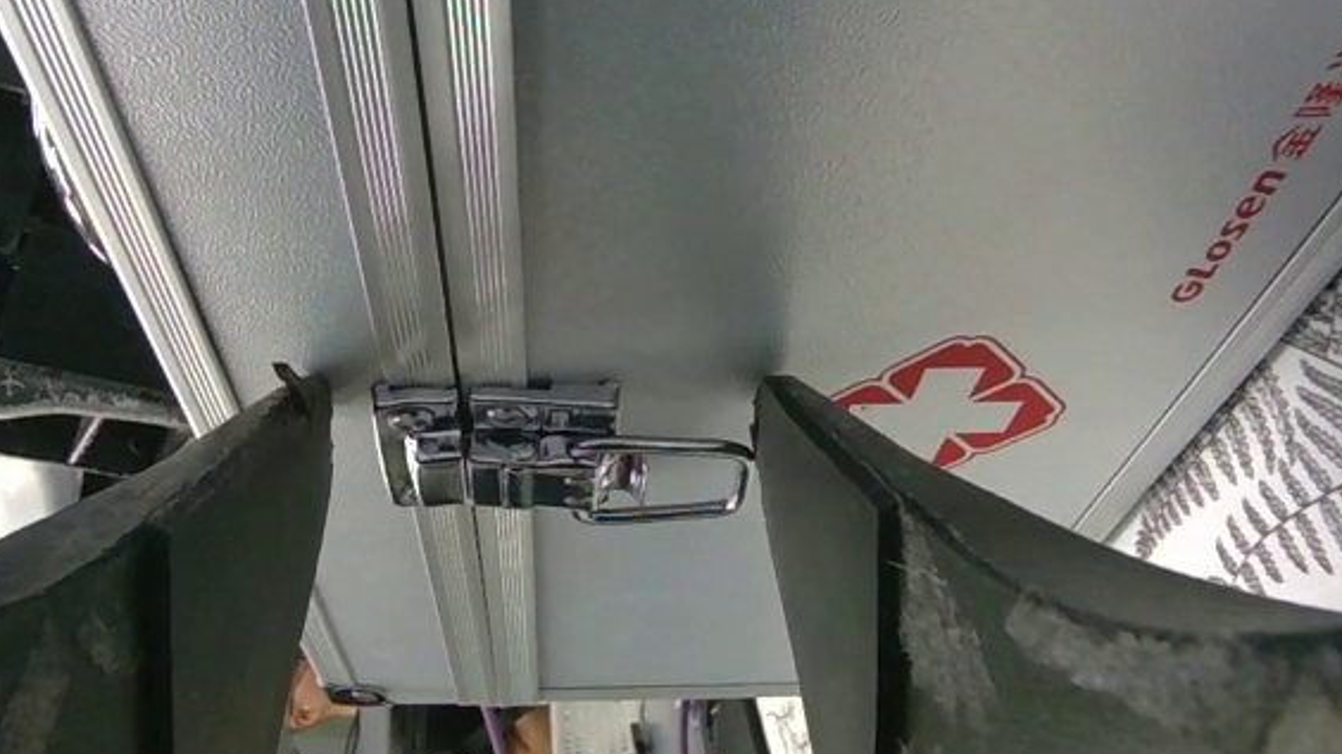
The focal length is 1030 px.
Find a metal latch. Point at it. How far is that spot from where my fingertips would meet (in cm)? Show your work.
Where the fingertips would meet: at (542, 393), depth ≈ 14.9 cm
Metal latch: at (512, 445), depth ≈ 15.3 cm
Forward = object depth − fingertip depth = 15.3 − 14.9 = 0.4 cm
Right of the fingertips ≈ -0.4 cm
Down from the fingertips ≈ 0.8 cm
Distance = √(forward² + right² + down²) = √(0.4² + (-0.4)² + 0.8²) = 1.0 cm
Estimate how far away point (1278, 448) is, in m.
0.150
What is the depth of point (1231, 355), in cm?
15.1
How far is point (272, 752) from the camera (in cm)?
11.9
